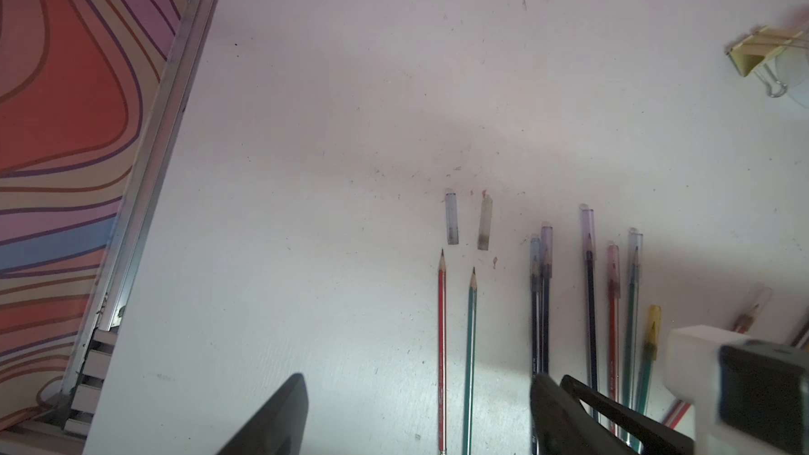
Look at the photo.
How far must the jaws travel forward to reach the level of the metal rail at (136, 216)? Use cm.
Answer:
Counting only the direction the gripper points, the metal rail at (136, 216) is ahead of the jaw tips by 21.5 centimetres.
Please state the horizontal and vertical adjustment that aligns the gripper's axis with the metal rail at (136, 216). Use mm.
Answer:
To line the gripper up with the metal rail at (136, 216) in its own frame, it should move 286 millimetres to the left and 48 millimetres down.
